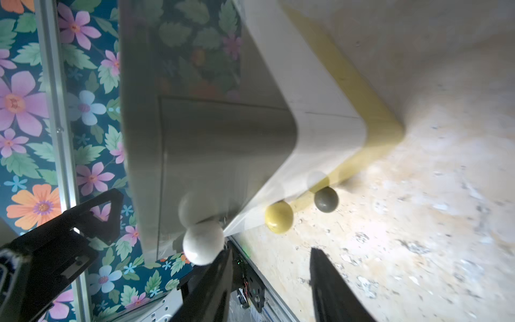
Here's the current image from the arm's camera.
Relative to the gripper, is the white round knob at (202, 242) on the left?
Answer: yes
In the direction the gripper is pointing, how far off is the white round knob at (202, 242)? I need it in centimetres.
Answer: 2.4
